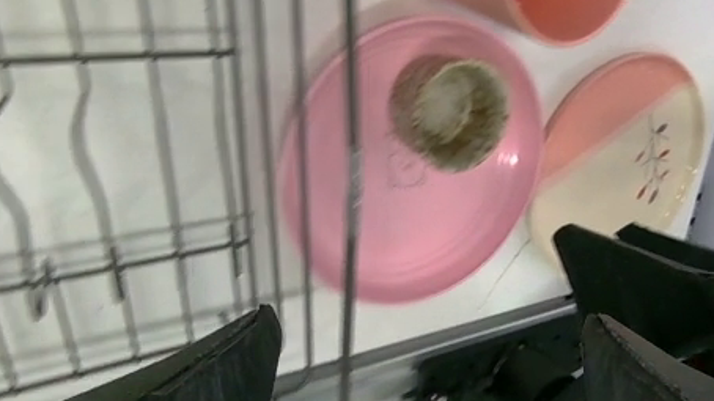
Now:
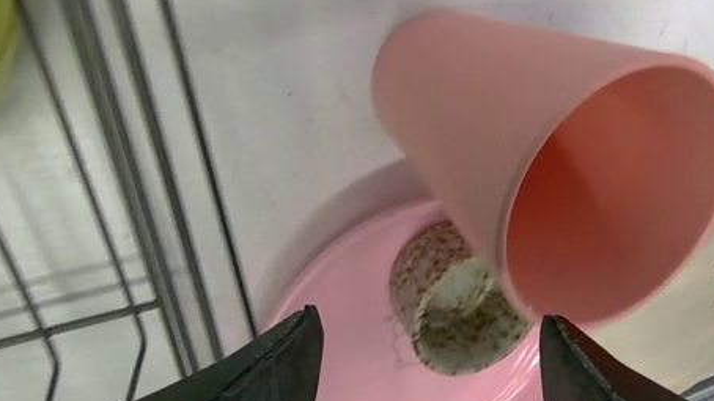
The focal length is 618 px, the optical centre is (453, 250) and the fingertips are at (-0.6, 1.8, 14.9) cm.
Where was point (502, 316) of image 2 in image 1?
[475, 138]
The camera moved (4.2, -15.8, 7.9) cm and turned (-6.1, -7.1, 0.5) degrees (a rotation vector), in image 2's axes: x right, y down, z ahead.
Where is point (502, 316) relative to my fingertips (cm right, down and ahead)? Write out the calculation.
In image 1: (475, 138)
Lens distortion: small
Without the rotation = (475, 138) rotated by (6.1, 7.1, -0.5) degrees = (553, 66)
Disparity in y = 66 - 316 = -250 px
Pixels from centre = 66 - 250 = -184 px
Depth = (focal length × move down - pixels from centre × move ahead) / disparity = (618 × (-15.8) - (-184) × 7.9) / (-250) = (-9764.4 - (-1453.6)) / (-250) = -8310.8 / (-250) = 33.2 cm
Right of the camera = (x - centre x) × depth / focal length = (502 - 453) × 33.2 / 618 = 2.6 cm
Down from the camera = (y - centre y) × depth / focal length = (316 - 250) × 33.2 / 618 = 3.5 cm
From the fingertips = (right, down, depth) - fingertips = (2.6, 3.5, 33.2) - (-0.6, 1.8, 14.9) = (3.2, 1.7, 18.3) cm
Is that point where the fingertips would close? no
